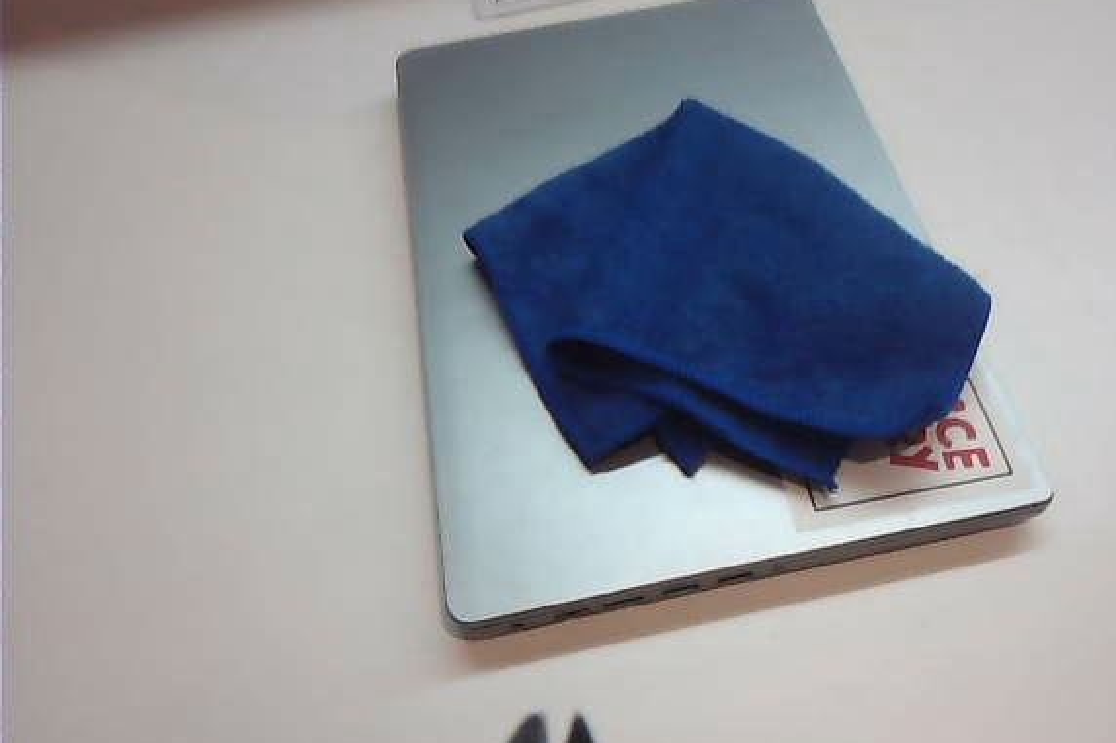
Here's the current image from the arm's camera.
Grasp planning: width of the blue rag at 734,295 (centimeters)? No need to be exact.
16 cm
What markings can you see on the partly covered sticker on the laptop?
It has red capital letters inside a thin dark border.
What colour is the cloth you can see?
The cloth is blue.
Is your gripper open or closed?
Nearly closed, with a small gap.
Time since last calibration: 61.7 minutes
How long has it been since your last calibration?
It has been 61.7 minutes since my last calibration.
